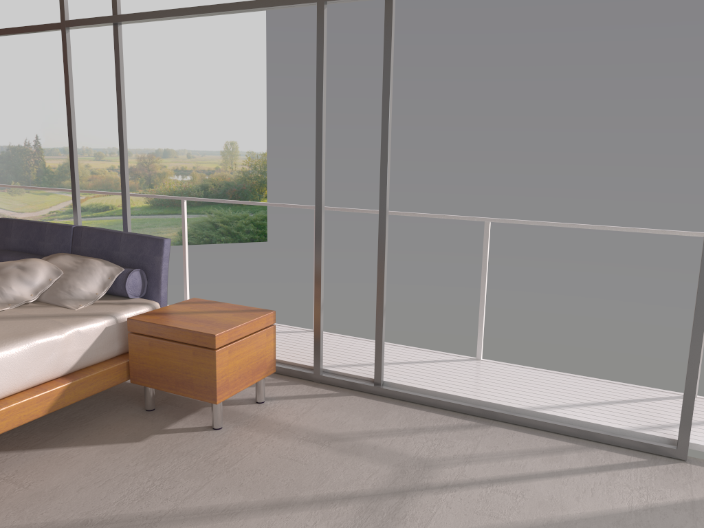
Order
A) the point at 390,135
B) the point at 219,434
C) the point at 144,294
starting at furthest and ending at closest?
1. the point at 144,294
2. the point at 390,135
3. the point at 219,434

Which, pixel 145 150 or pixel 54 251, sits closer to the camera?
pixel 54 251

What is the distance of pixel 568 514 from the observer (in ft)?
8.60

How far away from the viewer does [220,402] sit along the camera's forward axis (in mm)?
3258

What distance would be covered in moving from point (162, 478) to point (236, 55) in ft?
74.6

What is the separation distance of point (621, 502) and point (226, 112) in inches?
900

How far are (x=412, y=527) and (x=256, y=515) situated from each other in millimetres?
654

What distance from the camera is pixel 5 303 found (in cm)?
359

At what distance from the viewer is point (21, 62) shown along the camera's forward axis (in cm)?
2062

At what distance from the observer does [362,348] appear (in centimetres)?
451

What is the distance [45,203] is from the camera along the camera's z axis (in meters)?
21.7

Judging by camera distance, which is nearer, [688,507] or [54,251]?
[688,507]

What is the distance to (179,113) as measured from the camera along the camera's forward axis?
22.9 metres

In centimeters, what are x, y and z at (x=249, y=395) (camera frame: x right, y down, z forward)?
(-64, 82, 381)

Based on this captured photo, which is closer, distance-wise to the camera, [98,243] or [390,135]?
[390,135]

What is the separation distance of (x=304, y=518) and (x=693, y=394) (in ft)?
6.55

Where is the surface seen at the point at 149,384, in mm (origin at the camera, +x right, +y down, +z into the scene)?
(-1141, 680, 3436)

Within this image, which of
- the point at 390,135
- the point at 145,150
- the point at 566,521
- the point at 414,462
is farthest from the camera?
the point at 145,150

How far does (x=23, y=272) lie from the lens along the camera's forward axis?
376 centimetres

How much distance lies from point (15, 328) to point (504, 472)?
2593 mm

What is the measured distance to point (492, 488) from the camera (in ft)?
9.23

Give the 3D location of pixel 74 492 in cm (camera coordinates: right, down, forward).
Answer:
(-123, 102, 271)

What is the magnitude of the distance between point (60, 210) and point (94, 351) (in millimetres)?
20757
